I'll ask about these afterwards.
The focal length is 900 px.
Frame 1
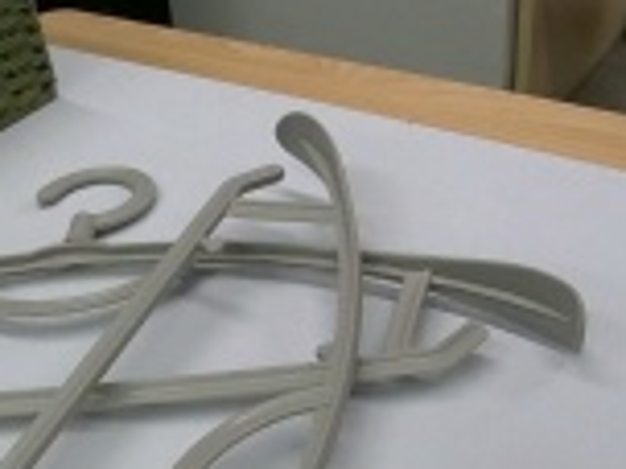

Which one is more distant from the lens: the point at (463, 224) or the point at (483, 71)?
the point at (483, 71)

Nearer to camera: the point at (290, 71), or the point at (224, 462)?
the point at (224, 462)

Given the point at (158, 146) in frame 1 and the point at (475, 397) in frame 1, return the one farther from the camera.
the point at (158, 146) in frame 1

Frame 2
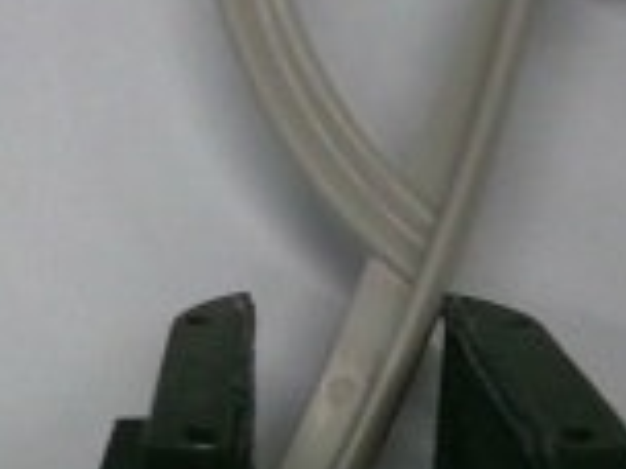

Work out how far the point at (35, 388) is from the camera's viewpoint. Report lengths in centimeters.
11.3 centimetres

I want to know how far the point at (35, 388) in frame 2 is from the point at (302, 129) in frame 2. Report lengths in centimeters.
4.9 centimetres

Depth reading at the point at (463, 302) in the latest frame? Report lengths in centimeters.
9.3 centimetres

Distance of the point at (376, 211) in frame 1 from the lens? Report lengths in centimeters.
43.5 centimetres

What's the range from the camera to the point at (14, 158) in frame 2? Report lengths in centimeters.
12.6 centimetres

